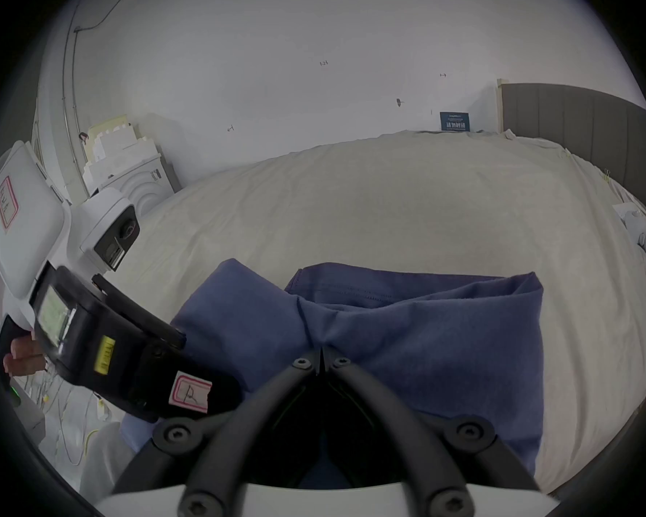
Comparing the point at (239,218) and the point at (457,371), the more distant object is the point at (239,218).
The scene depth at the point at (325,279) is 0.166 m.
In this photo, of the point at (432,326) and the point at (160,183), the one closer to the camera is the point at (432,326).
The point at (482,263) has a depth from the camera of 0.147 m.
